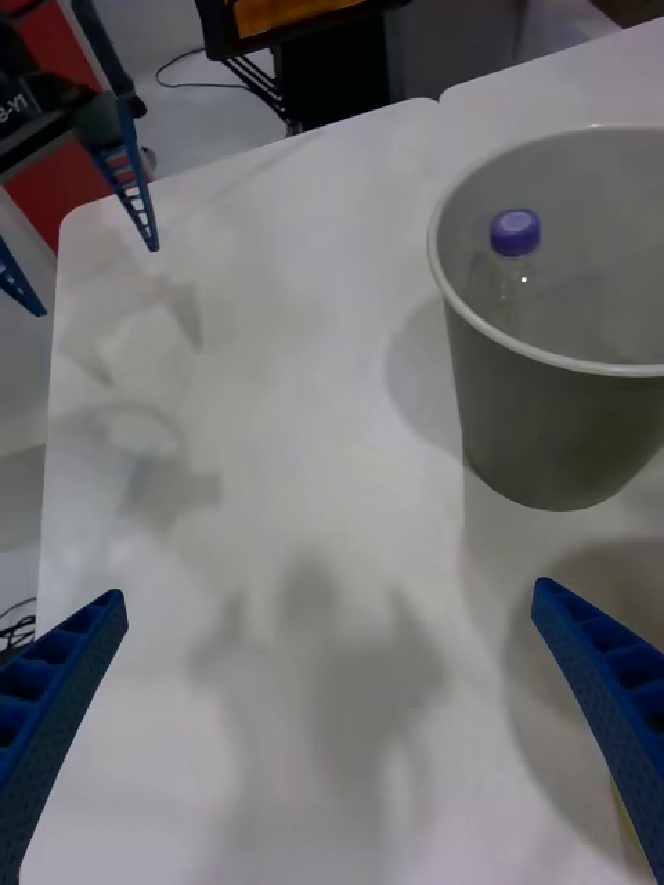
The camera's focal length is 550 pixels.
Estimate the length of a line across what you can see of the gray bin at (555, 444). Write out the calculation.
True span ≈ 28.0 cm
Edge pixels: (545, 136), (545, 509)
Span in the image = 509 - 136 = 373 px
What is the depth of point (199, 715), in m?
0.432
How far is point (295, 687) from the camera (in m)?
0.431
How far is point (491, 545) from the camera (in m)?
0.461
